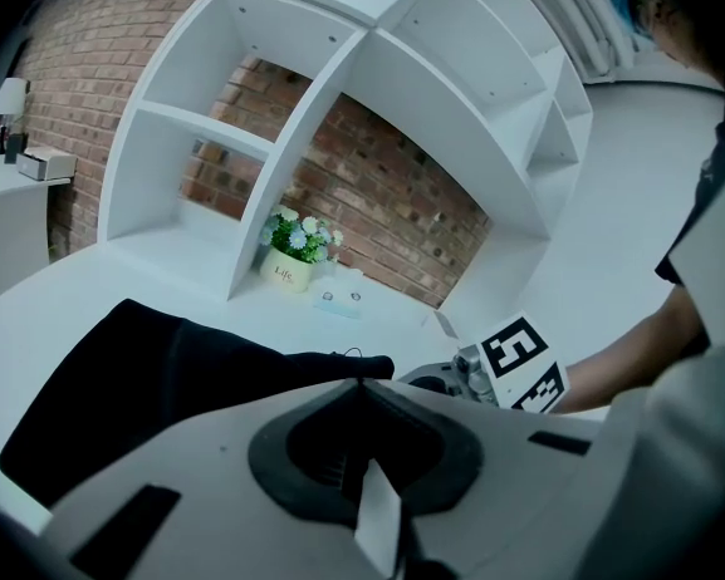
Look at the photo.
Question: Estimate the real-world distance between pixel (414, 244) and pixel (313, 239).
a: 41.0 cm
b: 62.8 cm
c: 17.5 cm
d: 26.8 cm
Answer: a

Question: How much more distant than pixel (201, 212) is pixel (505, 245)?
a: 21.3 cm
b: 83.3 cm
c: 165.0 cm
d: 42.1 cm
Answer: a

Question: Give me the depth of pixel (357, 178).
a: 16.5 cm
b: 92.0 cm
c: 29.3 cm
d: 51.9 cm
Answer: d

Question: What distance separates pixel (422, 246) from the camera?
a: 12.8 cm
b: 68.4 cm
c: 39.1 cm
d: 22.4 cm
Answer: b

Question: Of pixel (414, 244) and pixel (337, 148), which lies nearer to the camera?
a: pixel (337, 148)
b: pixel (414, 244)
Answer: a

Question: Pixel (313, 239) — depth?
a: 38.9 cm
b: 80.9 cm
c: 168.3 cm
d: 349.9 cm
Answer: a

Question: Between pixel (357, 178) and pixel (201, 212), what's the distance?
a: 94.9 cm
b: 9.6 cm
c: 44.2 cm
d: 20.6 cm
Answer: c

